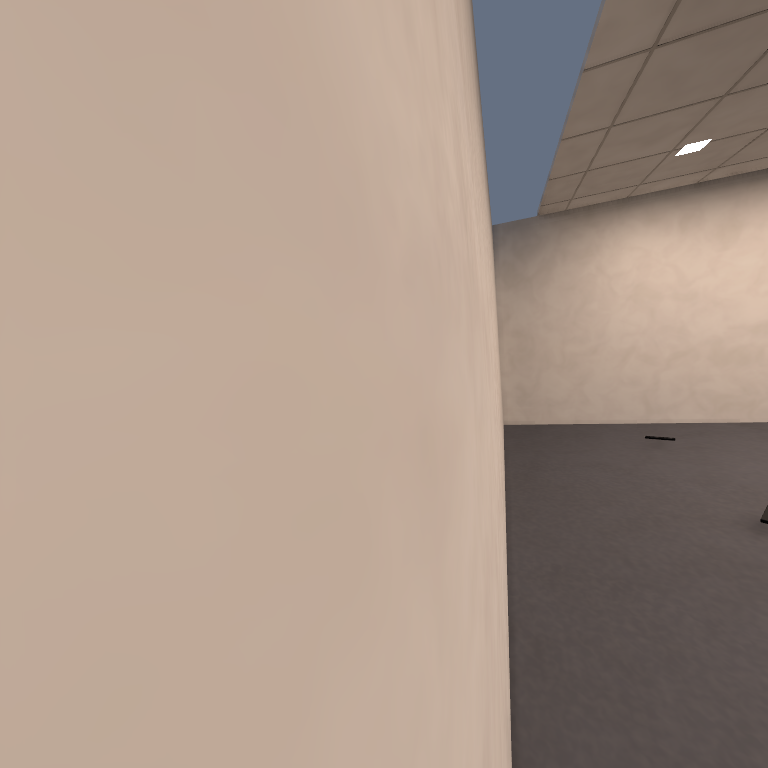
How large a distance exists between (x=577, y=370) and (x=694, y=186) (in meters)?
2.870

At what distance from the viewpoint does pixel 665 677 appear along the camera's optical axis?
5.072ft

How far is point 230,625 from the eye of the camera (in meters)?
0.063

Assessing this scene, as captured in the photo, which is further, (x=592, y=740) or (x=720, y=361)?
(x=720, y=361)

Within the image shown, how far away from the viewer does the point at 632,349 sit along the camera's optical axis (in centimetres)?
507.7

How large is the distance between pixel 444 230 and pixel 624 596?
2.624m

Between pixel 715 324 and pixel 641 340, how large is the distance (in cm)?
88.7

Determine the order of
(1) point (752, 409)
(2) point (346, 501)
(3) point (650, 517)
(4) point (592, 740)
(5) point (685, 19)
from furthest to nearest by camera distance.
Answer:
(1) point (752, 409) → (3) point (650, 517) → (5) point (685, 19) → (4) point (592, 740) → (2) point (346, 501)

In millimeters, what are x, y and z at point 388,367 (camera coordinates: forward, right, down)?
(158, 2, -8)

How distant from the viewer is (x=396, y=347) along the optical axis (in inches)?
6.74

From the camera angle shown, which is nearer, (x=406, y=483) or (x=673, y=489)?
(x=406, y=483)

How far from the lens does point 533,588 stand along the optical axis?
84.65 inches

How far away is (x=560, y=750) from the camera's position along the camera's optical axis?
132.1cm

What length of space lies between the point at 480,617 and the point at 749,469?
184.31 inches

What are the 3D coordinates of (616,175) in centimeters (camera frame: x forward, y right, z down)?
(403.2, 284.4, -255.0)

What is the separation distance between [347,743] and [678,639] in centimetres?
254.8

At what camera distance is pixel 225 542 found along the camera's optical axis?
6.3cm

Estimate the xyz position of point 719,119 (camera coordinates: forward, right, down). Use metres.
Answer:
(3.054, 3.109, -2.451)

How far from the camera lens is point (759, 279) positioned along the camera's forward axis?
14.687 ft

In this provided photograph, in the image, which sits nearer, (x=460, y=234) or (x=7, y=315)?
(x=7, y=315)

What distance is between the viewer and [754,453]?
375.1 cm

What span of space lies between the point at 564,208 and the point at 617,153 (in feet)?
5.105

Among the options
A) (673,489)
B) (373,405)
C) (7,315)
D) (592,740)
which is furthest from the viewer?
(673,489)
